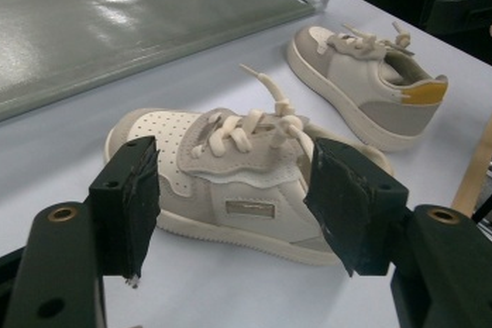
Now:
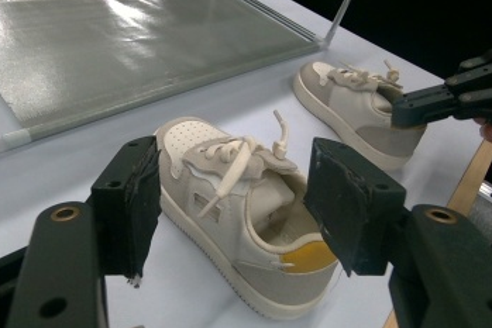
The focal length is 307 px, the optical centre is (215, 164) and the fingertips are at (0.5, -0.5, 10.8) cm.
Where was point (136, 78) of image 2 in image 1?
[101, 49]
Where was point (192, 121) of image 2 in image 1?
[163, 112]
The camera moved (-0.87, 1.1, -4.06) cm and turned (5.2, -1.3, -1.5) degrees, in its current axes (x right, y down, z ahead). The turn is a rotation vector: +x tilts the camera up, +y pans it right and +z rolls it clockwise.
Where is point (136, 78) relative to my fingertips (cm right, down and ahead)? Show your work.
In image 1: (101, 49)
Lens distortion: small
Without the rotation = (101, 49) rotated by (-5.2, 1.3, 1.5) degrees = (115, 78)
Shift in x = 115 − 136 = -21 px
Pixels from centre = 115 − 215 = -100 px
Depth = (focal length × move right − pixels from centre × move ahead) ÷ shift = (307 × (-0.87) − (-100) × (-4.06)) ÷ (-21) = (-267.09 − 406) ÷ (-21) = -673.09 ÷ (-21) = 32.1 cm
Right of the camera ≈ -8.4 cm
Down from the camera ≈ -9.1 cm
Offset = (right, down, depth) − fingertips = (-8.4, -9.1, 32.1) − (0.5, -0.5, 10.8) = (-8.9, -8.6, 21.3) cm
Would the fingertips close on that exact spot? no
